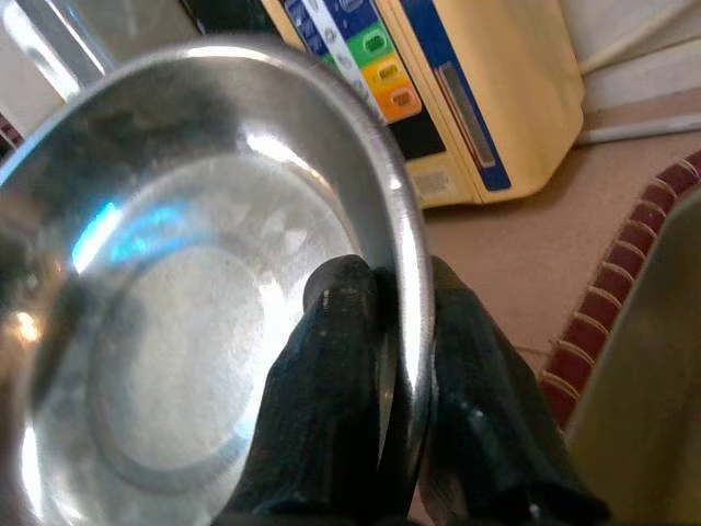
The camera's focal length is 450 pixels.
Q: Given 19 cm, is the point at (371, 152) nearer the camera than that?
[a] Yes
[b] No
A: [a]
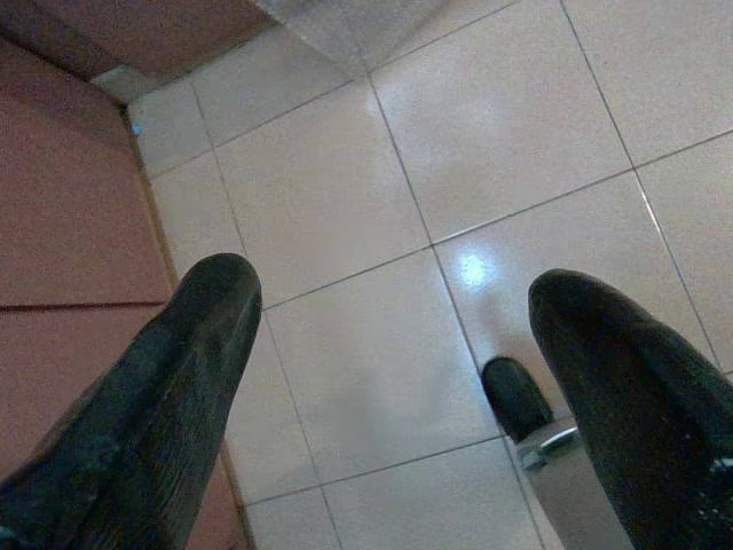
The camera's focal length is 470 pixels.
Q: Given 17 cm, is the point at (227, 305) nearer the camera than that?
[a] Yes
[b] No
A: [a]
